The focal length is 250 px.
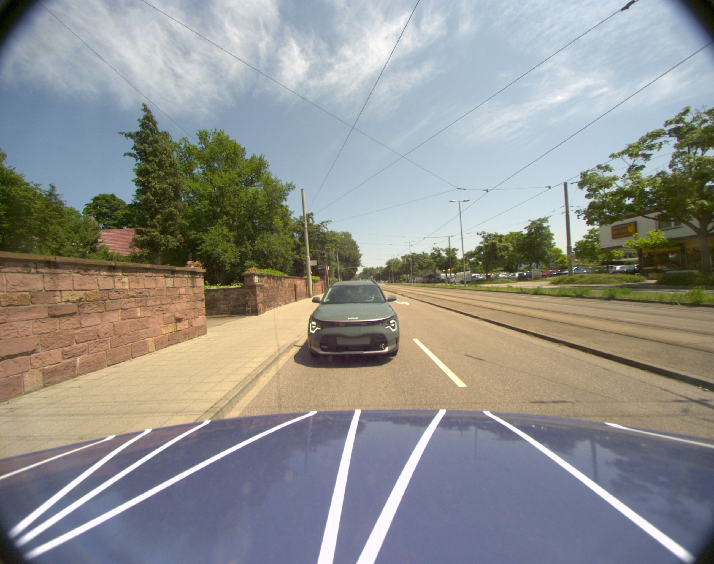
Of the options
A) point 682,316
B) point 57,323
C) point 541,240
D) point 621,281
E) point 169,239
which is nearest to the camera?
point 57,323

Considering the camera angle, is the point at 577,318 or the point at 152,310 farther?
the point at 577,318

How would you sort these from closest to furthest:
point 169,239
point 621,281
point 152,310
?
point 152,310 → point 169,239 → point 621,281

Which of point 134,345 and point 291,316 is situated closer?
point 134,345

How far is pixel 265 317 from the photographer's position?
12303mm

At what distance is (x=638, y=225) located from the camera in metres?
25.4

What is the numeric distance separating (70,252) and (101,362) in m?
21.0

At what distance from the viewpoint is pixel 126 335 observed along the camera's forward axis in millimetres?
4984

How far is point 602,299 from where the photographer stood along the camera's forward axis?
11.5 metres

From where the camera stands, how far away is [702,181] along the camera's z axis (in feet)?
52.4

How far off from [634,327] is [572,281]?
2247 cm

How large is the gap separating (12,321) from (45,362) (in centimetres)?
73

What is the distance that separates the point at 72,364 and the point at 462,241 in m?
30.3

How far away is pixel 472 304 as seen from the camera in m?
14.1

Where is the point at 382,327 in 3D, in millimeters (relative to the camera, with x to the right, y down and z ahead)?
(426, 773, 4494)

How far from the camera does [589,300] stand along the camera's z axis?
480 inches

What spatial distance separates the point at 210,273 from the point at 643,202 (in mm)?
51881

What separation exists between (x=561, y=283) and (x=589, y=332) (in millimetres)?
24454

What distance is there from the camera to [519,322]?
27.6ft

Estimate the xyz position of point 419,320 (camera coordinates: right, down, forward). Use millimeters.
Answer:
(2499, 1448, 10215)

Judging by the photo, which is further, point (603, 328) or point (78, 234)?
point (78, 234)

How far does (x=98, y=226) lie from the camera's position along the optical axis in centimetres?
2018

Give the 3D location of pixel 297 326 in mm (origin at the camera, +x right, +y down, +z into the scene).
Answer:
(-2307, 1579, 9445)
